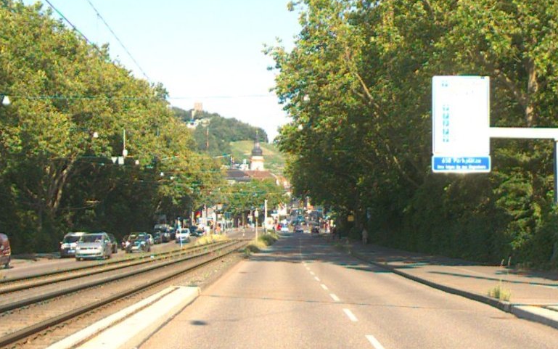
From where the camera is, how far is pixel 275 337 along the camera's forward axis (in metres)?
17.6

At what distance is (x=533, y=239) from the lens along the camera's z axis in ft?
136

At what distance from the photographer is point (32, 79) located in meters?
67.1

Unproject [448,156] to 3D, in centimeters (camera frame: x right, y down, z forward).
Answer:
(575, -58, 3961)

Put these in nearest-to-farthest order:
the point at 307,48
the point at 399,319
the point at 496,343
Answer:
the point at 496,343, the point at 399,319, the point at 307,48

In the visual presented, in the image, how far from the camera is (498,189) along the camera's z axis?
4455 cm

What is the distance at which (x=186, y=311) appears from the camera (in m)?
22.9

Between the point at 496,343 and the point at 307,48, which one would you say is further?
the point at 307,48

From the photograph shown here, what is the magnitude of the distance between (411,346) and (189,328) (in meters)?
4.34

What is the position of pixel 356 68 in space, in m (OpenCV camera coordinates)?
(4.69, -6.07, 70.60)

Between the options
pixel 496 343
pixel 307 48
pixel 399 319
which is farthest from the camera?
pixel 307 48

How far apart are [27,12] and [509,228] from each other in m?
39.7

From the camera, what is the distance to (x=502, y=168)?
139 feet

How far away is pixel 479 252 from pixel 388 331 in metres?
33.2

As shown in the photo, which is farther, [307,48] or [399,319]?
[307,48]

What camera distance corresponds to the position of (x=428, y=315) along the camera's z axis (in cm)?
2230

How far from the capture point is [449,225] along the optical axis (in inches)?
2512

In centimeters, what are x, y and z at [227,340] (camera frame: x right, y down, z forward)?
(-75, 230, 1694)

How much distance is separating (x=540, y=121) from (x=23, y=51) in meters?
37.1

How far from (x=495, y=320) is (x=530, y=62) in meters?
24.1

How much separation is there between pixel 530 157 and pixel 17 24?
3979 cm

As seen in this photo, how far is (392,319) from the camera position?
2132 cm
